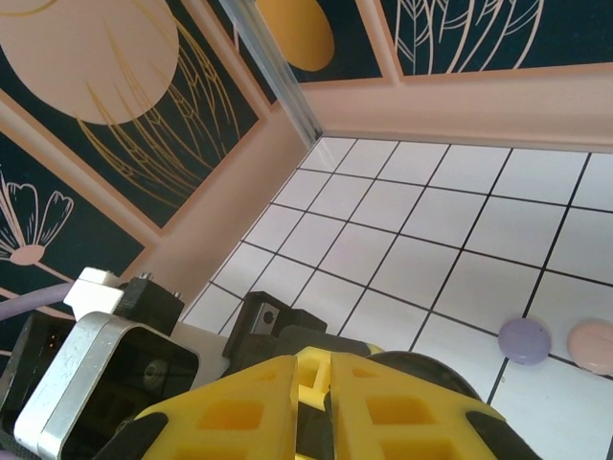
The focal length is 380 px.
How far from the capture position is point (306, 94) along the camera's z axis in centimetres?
82.7

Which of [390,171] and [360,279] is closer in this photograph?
[360,279]

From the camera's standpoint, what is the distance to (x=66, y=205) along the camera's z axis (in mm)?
587

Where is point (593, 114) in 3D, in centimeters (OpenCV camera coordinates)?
(38.9, -16.2, 50.7)

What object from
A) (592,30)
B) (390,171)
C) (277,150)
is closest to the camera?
(592,30)

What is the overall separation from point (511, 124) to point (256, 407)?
25.65 inches

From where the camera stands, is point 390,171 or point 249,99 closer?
point 390,171

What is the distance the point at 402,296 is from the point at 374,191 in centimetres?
22.0

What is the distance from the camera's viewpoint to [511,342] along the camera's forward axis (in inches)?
15.70

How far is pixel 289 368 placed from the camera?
0.081 m

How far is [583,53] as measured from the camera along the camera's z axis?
45.9 centimetres

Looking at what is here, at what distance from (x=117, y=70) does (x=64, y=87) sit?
8.4cm

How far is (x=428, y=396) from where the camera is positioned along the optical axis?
0.068 m

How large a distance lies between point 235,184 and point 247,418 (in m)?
0.749

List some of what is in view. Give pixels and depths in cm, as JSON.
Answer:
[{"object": "white tiled floor", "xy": [479, 220], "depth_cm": 53.0}, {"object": "aluminium post", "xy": [273, 72], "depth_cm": 78.8}, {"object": "lilac round disc case", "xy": [524, 340], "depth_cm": 39.3}]

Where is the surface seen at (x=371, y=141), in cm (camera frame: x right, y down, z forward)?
(13.0, -18.6, 75.9)

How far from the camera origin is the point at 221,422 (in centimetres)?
7.0

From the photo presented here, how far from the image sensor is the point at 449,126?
2.187 feet
